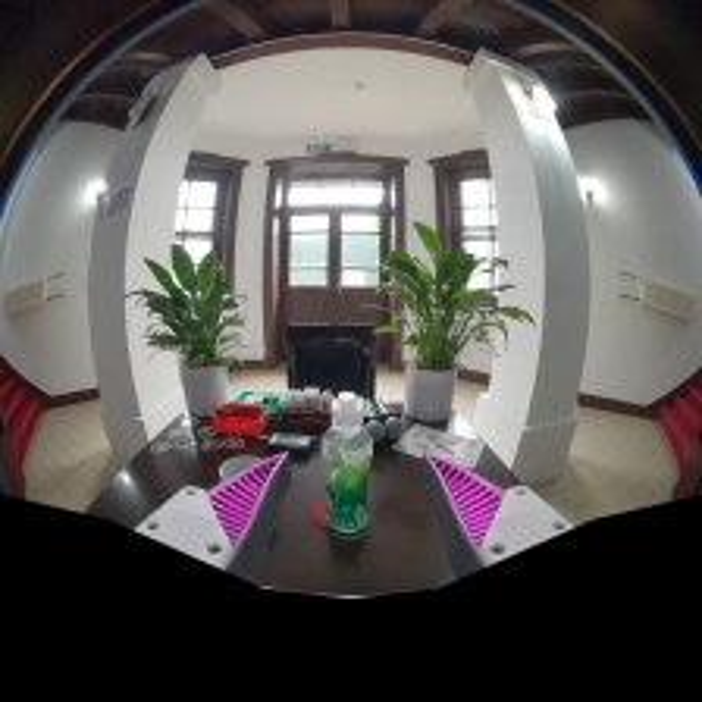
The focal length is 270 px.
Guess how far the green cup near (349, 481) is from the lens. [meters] Maybe 0.34 meters.
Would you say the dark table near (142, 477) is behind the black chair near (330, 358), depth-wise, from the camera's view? No
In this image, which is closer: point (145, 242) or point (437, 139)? Looks like point (145, 242).
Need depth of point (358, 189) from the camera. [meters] I'd say 3.47 meters.
